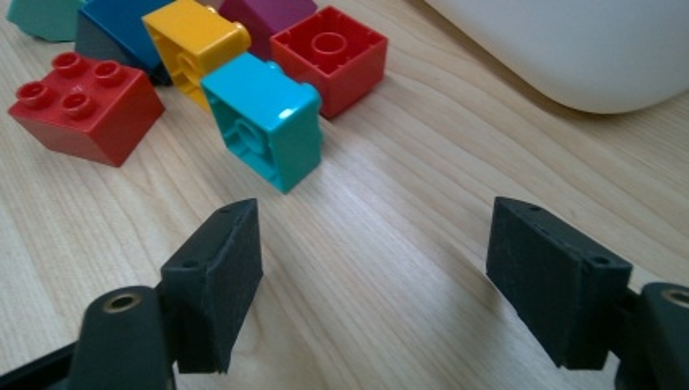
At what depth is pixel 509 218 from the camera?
0.08 meters

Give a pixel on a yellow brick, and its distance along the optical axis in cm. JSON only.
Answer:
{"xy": [194, 38], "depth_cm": 11.5}

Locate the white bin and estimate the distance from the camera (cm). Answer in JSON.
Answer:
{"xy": [569, 44], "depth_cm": 11.7}

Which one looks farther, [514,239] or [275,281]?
[275,281]

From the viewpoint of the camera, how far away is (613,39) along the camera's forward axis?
0.11 metres

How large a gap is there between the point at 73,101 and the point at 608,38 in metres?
0.17

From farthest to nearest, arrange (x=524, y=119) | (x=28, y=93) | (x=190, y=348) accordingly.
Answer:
(x=524, y=119), (x=28, y=93), (x=190, y=348)

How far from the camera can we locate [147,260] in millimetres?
108

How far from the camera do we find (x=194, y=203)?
11.8cm

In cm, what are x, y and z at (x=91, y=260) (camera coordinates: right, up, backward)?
(-7.7, -2.0, -10.7)

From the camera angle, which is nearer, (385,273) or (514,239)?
(514,239)

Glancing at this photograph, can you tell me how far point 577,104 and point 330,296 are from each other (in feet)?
0.37

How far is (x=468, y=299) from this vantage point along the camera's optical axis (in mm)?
103

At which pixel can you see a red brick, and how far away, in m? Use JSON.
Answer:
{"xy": [80, 104], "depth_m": 0.116}

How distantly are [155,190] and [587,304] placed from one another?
125 mm

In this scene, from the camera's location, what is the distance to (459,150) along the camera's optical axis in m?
0.13

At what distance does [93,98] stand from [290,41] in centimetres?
6.9

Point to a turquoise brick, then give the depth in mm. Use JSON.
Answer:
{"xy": [268, 121], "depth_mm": 96}

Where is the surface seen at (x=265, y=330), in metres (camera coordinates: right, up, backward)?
(-0.021, -0.037, -0.098)

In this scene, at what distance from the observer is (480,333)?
98mm

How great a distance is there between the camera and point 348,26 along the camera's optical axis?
136mm
